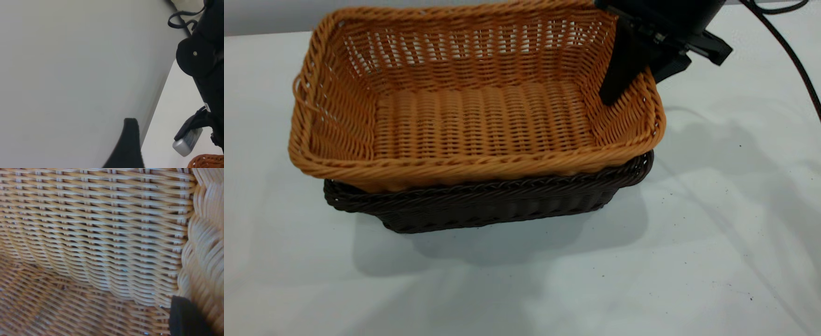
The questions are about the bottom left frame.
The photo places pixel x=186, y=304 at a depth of 10.8 cm.
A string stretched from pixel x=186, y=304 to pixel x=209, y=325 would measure 2.1 cm.
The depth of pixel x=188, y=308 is 10.3 cm.
